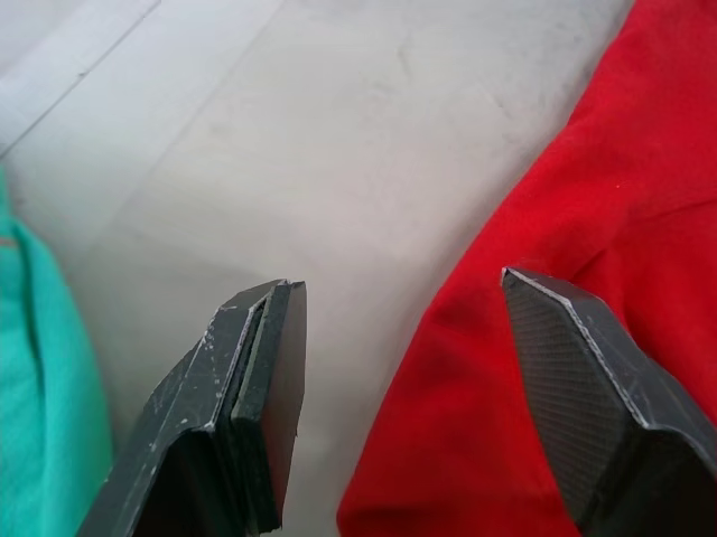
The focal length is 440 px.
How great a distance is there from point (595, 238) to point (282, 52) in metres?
0.122

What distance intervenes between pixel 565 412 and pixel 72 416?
0.094 metres

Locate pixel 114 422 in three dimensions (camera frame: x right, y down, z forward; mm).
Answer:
(-55, 36, 99)

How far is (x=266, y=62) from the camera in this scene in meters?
0.157

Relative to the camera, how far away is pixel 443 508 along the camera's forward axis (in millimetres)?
84

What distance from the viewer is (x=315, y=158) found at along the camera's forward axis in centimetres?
14.1

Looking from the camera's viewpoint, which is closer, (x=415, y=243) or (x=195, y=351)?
(x=195, y=351)

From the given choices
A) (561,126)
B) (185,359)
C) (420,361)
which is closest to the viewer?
(185,359)

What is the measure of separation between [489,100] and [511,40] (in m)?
0.032

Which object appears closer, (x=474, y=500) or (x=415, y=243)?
(x=474, y=500)

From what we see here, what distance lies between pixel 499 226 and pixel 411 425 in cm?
5.5

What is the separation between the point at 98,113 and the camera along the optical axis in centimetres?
14.6

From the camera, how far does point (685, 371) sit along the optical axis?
117 millimetres

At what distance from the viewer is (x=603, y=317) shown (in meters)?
0.069

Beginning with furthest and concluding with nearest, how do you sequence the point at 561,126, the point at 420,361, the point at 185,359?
1. the point at 561,126
2. the point at 420,361
3. the point at 185,359

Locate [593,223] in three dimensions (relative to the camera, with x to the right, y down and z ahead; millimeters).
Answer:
(61, -11, 115)

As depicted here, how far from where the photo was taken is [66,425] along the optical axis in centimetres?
8.8

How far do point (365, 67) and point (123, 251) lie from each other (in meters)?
0.102

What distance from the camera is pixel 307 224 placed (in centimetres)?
13.1

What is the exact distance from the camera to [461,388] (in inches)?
3.69

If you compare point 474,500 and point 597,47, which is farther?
point 597,47

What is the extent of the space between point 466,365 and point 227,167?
0.093 meters

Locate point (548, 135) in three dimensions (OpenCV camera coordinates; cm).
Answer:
(6.5, -4.5, 15.1)
